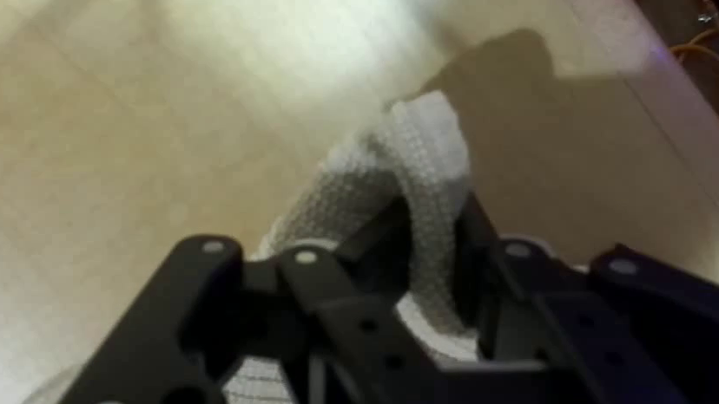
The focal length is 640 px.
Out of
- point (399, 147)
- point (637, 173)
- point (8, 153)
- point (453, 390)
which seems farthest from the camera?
point (637, 173)

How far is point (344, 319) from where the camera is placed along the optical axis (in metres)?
0.102

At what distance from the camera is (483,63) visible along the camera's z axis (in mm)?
215

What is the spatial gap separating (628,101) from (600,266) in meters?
0.114

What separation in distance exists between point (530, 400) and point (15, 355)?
17.4 cm

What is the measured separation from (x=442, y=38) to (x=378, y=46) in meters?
0.022

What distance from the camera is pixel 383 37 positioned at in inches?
8.33

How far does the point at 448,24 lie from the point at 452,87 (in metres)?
0.021

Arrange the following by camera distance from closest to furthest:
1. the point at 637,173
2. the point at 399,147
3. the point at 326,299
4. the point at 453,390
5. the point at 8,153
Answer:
1. the point at 453,390
2. the point at 326,299
3. the point at 399,147
4. the point at 8,153
5. the point at 637,173

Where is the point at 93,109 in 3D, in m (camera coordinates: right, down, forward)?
(-0.087, -0.030, 0.201)

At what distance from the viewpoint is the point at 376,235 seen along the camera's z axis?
0.141 m

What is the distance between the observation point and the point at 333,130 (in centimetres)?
21.0

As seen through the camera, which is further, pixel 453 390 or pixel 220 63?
pixel 220 63

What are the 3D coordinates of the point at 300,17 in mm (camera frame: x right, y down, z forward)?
(-20, -62, 208)

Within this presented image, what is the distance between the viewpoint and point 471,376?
0.089 meters

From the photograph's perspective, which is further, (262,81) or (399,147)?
(262,81)

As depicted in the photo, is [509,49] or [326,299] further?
[509,49]

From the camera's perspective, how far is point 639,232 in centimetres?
22.2

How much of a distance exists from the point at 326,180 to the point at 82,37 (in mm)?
107

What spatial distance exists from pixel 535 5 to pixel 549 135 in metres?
0.044

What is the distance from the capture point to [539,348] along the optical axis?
0.107m

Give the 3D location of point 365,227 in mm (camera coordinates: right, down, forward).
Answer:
(1, 6, 147)

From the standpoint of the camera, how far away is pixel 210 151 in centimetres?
20.6
